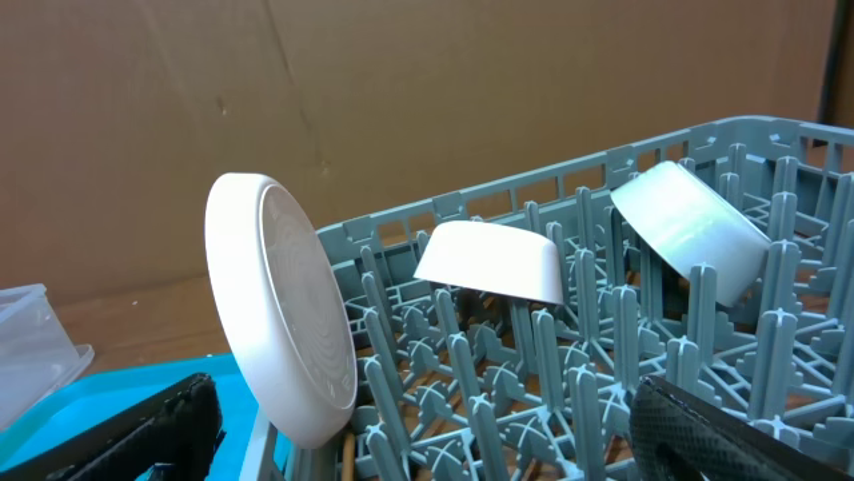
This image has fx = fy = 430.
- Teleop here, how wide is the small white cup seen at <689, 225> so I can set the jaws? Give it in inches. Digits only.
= 2.1
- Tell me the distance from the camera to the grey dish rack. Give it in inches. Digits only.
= 12.1
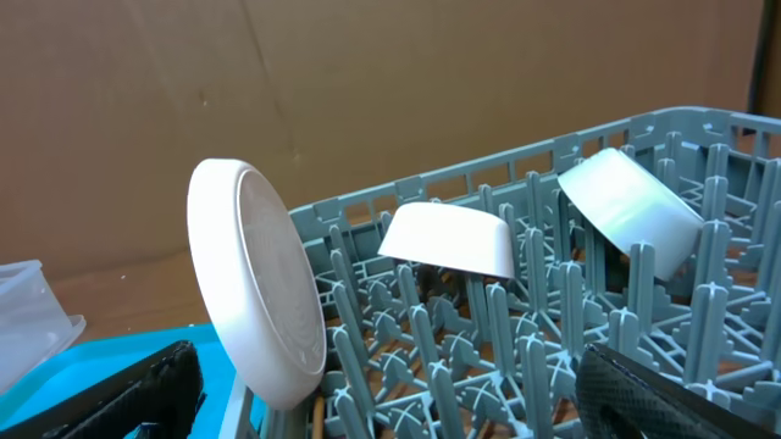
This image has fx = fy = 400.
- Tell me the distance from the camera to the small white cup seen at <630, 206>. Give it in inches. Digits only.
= 10.9
